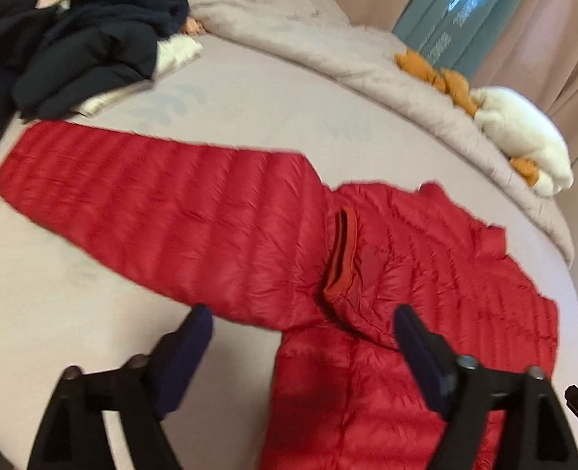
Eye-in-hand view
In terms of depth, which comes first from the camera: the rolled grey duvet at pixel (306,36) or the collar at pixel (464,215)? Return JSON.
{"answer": "collar"}
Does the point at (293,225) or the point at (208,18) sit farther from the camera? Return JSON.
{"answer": "point at (208,18)"}
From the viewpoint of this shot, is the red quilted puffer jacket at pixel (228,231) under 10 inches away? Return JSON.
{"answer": true}
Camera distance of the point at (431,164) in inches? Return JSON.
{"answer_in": 18.3}
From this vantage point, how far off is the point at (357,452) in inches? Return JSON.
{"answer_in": 5.5}
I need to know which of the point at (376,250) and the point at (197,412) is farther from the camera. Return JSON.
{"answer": "point at (376,250)"}
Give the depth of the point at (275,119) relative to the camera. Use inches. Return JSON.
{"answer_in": 14.7}
